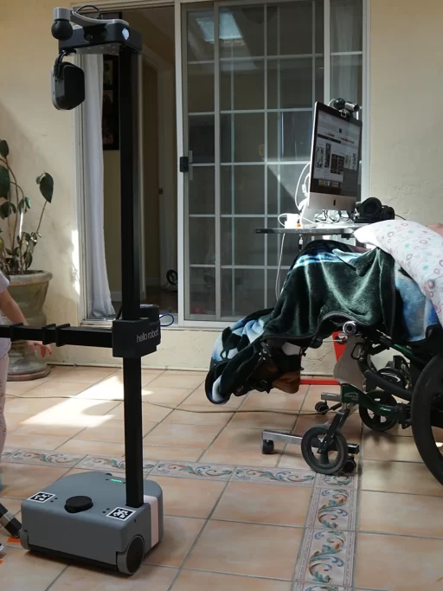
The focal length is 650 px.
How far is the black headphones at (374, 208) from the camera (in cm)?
293.8
